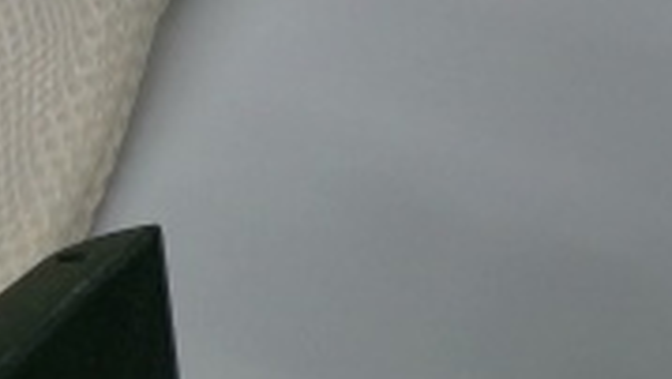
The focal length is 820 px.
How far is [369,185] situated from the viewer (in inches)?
6.15

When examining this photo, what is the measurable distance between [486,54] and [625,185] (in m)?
0.040

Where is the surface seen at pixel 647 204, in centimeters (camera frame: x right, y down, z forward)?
(5.8, 0.3, 14.5)

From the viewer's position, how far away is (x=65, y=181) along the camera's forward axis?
162 mm

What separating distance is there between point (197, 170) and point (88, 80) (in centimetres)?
2.7

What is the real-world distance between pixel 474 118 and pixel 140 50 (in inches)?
2.66

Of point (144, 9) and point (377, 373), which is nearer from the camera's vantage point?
point (377, 373)

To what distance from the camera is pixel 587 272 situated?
0.141m

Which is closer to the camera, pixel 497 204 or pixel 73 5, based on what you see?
pixel 497 204

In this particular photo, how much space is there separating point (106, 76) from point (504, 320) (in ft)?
0.292

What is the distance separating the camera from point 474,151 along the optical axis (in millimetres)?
156

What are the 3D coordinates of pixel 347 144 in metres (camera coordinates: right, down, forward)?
(0.003, -0.009, 0.161)

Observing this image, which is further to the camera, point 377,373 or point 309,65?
point 309,65

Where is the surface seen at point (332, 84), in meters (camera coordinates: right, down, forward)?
(0.000, -0.021, 0.168)

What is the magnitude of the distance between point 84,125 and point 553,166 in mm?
90

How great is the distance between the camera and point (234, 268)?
15.4 centimetres

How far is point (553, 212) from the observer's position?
5.81 inches

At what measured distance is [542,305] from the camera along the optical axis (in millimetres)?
140

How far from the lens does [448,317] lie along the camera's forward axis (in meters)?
0.142

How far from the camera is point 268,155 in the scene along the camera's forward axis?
163mm
